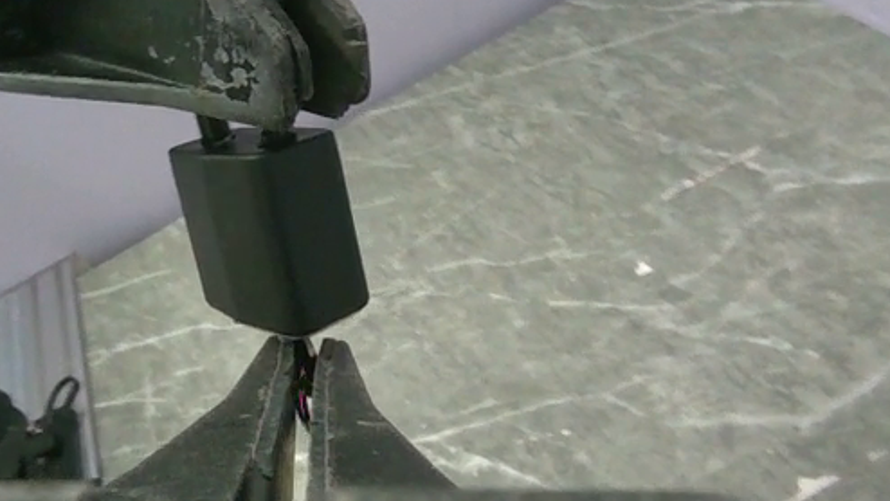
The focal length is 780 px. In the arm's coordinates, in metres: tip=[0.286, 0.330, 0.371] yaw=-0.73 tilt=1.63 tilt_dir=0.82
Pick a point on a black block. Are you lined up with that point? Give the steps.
Black block: pixel (263, 197)
Going straight down, the gripper lands at: (308, 355)
Error right in the picture ≈ 0.009 m, after correcting for the viewing angle (in raw pixels, the point is left of the landing spot)
Error up in the picture ≈ 0.000 m
Picture right, in the arm's axes = (cos(yaw), sin(yaw)) = (cos(-0.73), sin(-0.73)) = (0.745, -0.667)
Picture up, in the arm's axes = (-sin(yaw), cos(yaw)) = (0.667, 0.745)
Move = error right · picture right + error up · picture up = 0.009 · (0.745, -0.667) + 0.000 · (0.667, 0.745) = (0.007, -0.006) m
Target = tip + move = (0.286, 0.330) + (0.007, -0.006) = (0.293, 0.324) m
Distance to move = √(0.007² + (-0.006)²) = 0.009 m
Lined up (within 0.02 m)? 0.009 < 0.02, so yes
